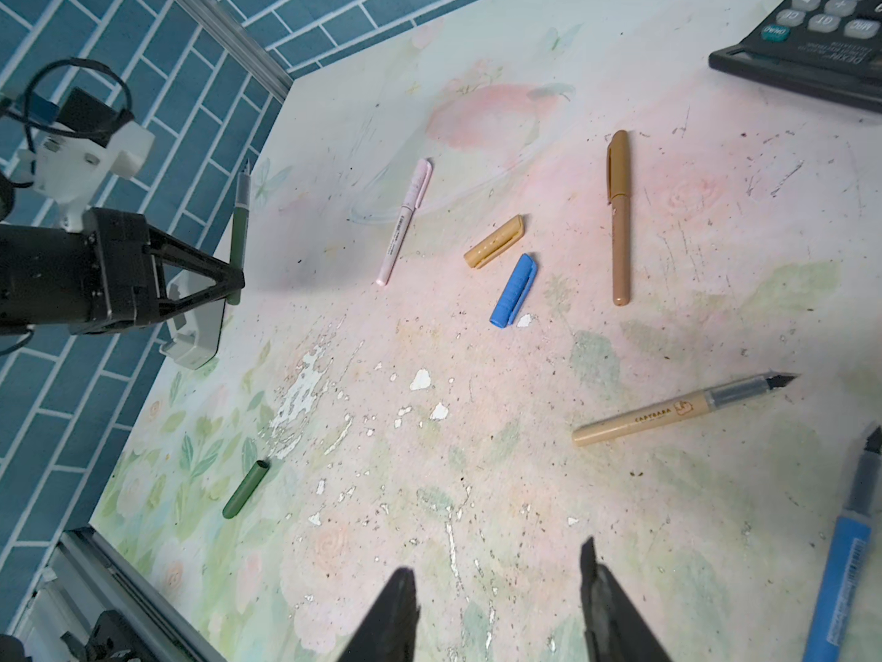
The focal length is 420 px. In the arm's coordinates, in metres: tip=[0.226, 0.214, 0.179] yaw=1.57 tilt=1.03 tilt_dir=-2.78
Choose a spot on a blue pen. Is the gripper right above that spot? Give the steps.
Blue pen: at (850, 538)
Where the gripper would land: (646, 576)
Gap right in the picture ≈ 0.092 m
Gap up in the picture ≈ 0.014 m
Picture right, in the arm's axes = (cos(yaw), sin(yaw)) = (cos(1.57), sin(1.57)) = (0.001, 1.000)
Picture up, in the arm's axes = (-sin(yaw), cos(yaw)) = (-1.000, 0.001)
Move = gap right × picture right + gap up × picture up = 0.092 × (0.001, 1.000) + 0.014 × (-1.000, 0.001) = (-0.014, 0.092) m
Target = tip + move = (0.226, 0.214) + (-0.014, 0.092) = (0.212, 0.306) m
Length of the move = √((-0.014)² + 0.092²) = 0.093 m
Lined up (within 0.02 m)? 0.093 ≥ 0.02, so no
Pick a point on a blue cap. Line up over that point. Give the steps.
Blue cap: at (518, 287)
Where the gripper would land: (646, 576)
Gap right in the picture ≈ -0.062 m
Gap up in the picture ≈ 0.186 m
Picture right, in the arm's axes = (cos(yaw), sin(yaw)) = (cos(1.57), sin(1.57)) = (0.001, 1.000)
Picture up, in the arm's axes = (-sin(yaw), cos(yaw)) = (-1.000, 0.001)
Move = gap right × picture right + gap up × picture up = -0.062 × (0.001, 1.000) + 0.186 × (-1.000, 0.001) = (-0.186, -0.062) m
Target = tip + move = (0.226, 0.214) + (-0.186, -0.062) = (0.040, 0.152) m
Length of the move = √((-0.186)² + (-0.062)²) = 0.196 m
Lined up already (within 0.02 m)? 0.196 ≥ 0.02, so no
